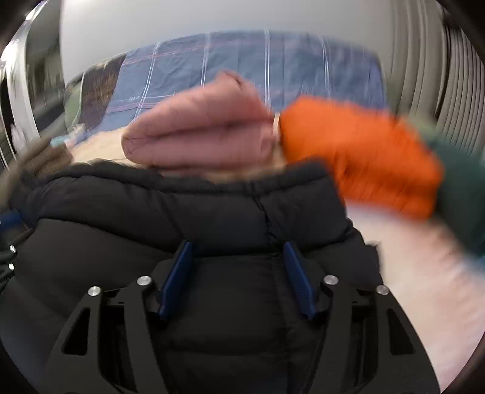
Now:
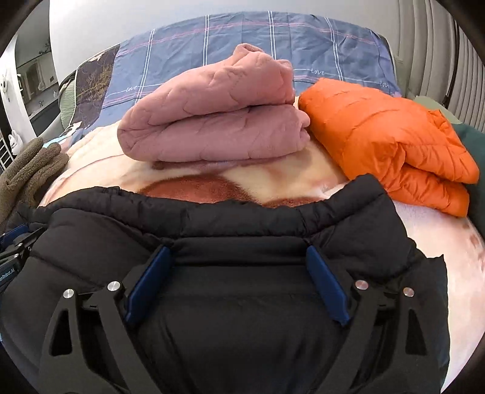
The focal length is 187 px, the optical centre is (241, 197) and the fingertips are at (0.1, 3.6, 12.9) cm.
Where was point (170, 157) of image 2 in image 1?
[161, 162]
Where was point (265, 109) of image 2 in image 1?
[237, 127]
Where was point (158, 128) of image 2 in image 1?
[153, 138]
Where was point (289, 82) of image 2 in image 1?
[257, 104]
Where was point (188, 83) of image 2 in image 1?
[177, 105]
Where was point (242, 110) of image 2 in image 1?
[219, 126]
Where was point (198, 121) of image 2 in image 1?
[184, 135]
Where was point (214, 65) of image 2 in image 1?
[198, 91]
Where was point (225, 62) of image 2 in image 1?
[206, 90]
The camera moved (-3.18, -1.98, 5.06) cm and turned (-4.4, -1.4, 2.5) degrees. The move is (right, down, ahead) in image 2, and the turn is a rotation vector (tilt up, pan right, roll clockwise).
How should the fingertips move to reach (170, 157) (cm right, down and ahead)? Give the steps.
Same point in image 1: (161, 162)
Lens distortion: small
With the camera's turn undone = (161, 162) rotated by (4.4, 1.4, -2.5) degrees = (163, 151)
Parallax in x = 163 - 170 = -7 px, too small to triangulate
Estimated depth ~ 20.0 cm
Right of the camera ~ -8.1 cm
Down from the camera ~ -4.6 cm
Offset = (right, down, depth) - fingertips = (-8.1, -4.6, 20.0) - (0.1, 3.6, 12.9) = (-8.2, -8.2, 7.1) cm
Between the fingers? no
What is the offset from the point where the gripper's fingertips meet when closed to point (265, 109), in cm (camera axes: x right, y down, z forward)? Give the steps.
Same point in image 1: (237, 127)
Lens distortion: too large to triangulate
Estimated depth ~ 19.6 cm
Right of the camera ~ 2.8 cm
Down from the camera ~ -10.1 cm
Offset = (right, down, depth) - fingertips = (2.8, -10.1, 19.6) - (0.1, 3.6, 12.9) = (2.7, -13.7, 6.7) cm
Between the fingers? no
